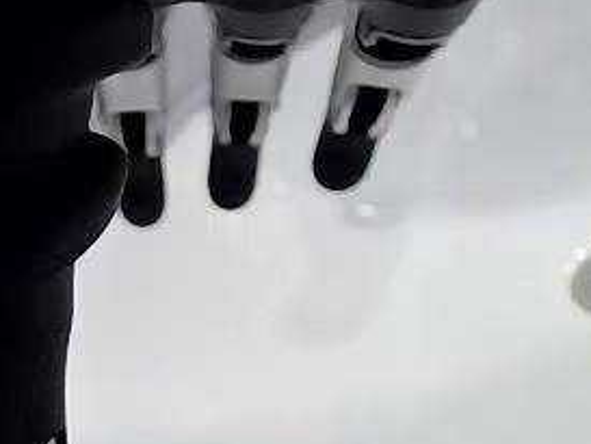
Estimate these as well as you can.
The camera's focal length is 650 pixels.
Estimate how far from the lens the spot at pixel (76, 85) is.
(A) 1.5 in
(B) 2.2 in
(B) 2.2 in
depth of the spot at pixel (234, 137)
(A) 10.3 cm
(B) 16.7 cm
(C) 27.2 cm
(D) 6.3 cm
(B) 16.7 cm
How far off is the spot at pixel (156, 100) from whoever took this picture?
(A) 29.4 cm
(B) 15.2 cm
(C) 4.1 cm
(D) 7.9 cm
(B) 15.2 cm
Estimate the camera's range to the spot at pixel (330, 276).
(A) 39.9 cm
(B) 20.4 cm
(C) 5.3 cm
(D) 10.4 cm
(A) 39.9 cm
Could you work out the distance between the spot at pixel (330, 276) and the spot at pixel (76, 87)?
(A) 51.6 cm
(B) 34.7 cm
(B) 34.7 cm
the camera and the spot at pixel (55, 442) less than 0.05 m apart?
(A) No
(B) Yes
(A) No
